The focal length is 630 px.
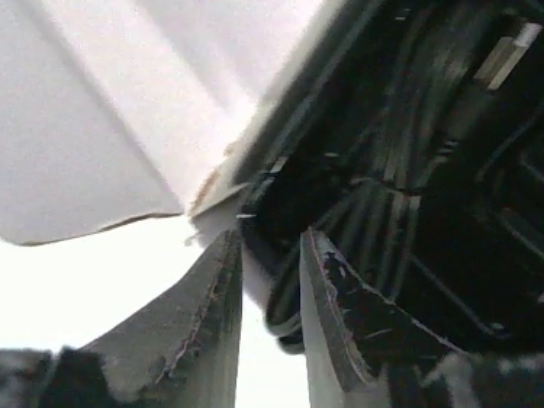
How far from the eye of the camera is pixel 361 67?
0.531ft

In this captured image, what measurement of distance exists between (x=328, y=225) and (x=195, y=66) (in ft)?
0.20

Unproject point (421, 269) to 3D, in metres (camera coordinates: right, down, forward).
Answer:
(0.048, 0.021, 0.204)

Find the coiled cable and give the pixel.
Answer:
(415, 96)

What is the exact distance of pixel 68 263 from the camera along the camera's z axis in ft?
1.16

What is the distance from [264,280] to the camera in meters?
0.20

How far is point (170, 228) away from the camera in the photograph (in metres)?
0.20

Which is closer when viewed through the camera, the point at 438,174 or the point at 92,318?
the point at 438,174

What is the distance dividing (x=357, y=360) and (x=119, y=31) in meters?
0.15

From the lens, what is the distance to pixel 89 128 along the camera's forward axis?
204 mm

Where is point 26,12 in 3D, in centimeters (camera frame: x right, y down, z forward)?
(-9.0, -7.0, 22.4)

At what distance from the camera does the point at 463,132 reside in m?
0.16

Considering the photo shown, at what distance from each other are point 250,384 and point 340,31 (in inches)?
7.86

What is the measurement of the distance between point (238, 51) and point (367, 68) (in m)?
0.04

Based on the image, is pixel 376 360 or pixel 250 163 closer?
pixel 376 360

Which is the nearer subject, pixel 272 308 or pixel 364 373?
pixel 364 373

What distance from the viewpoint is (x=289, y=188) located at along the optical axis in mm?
188

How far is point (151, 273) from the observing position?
317 millimetres
